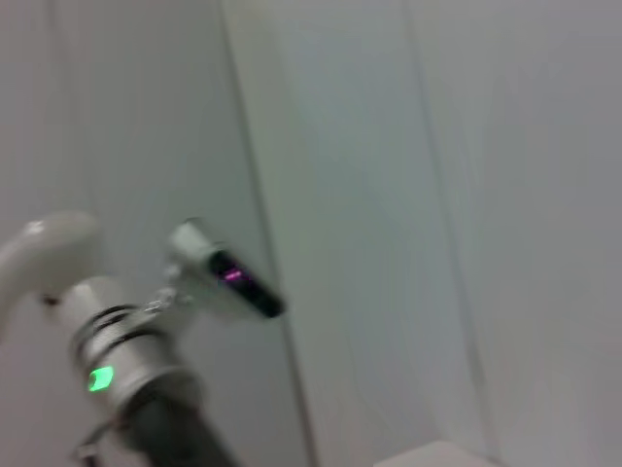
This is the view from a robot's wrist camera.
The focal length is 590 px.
- camera distance: the spot at pixel <32, 359> less than the spot at pixel <384, 211>?
- No.
- camera distance: the spot at pixel <384, 20> less than the spot at pixel <164, 218>?
- Yes.
- camera distance: the spot at pixel <259, 181> less than the spot at pixel <581, 389>?
- No.
